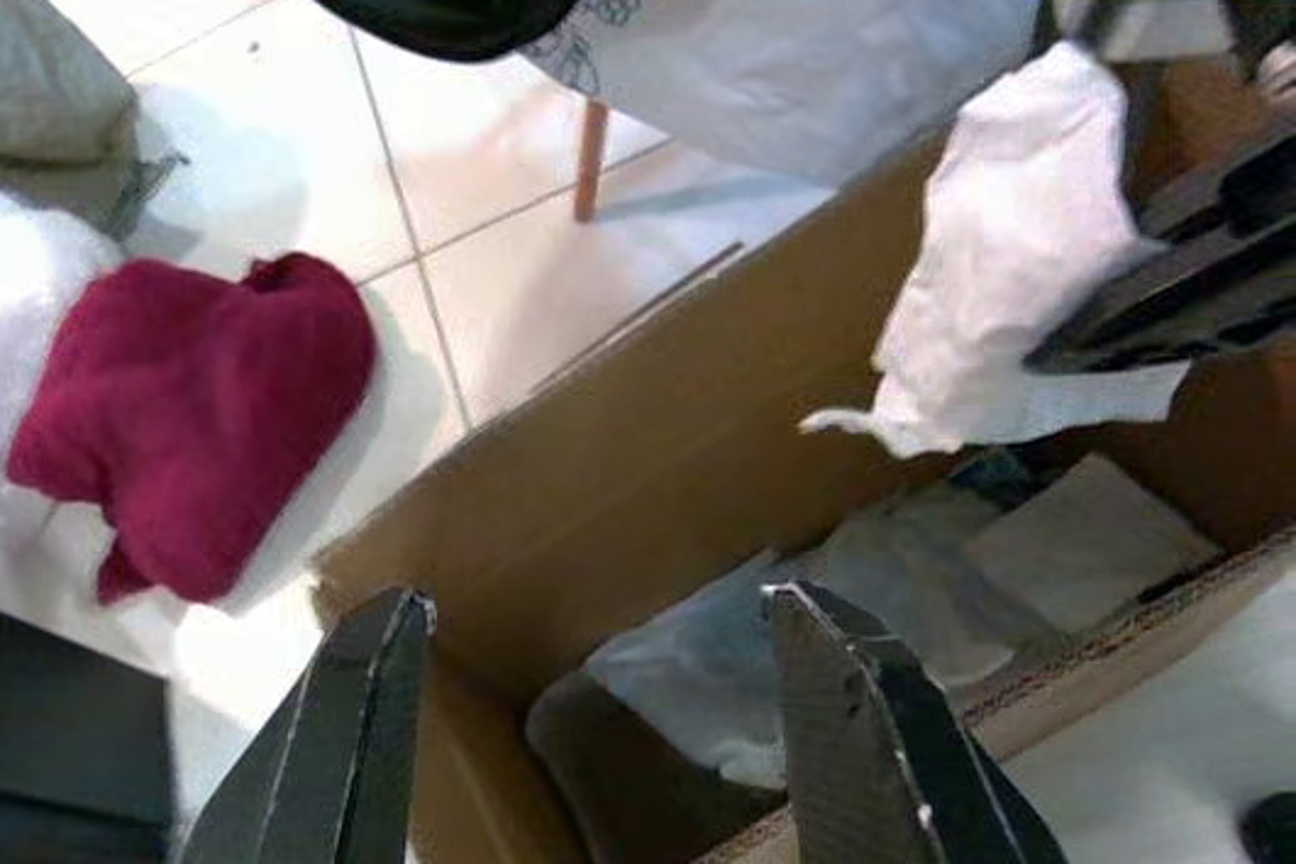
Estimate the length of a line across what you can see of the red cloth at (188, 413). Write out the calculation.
Real size ≈ 23.7 cm
Edge pixels: (61, 325), (295, 488)
Size in the image = sqrt((295 - 61)^2 + (488 - 325)^2) = 285 px
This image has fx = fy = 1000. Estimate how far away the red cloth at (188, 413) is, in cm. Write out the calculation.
Distance from the camera = focal length * real size / size in the image = 1000 * 23.7 / 285 = 83.2 cm
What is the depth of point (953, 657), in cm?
57.4
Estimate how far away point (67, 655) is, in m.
0.772
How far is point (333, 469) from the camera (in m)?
0.939
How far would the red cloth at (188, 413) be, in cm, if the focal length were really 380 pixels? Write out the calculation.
Distance from the camera = focal length * real size / size in the image = 380 * 23.7 / 285 = 31.6 cm
